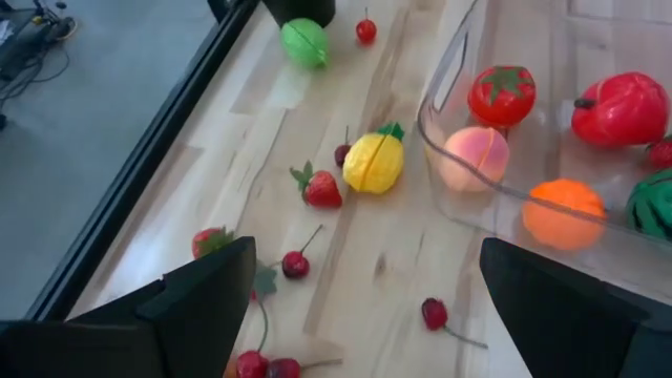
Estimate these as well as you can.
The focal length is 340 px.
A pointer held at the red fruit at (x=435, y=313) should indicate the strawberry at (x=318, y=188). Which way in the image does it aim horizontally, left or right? Left.
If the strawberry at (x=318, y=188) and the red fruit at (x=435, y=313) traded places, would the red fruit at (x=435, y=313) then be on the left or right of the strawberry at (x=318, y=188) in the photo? Left.
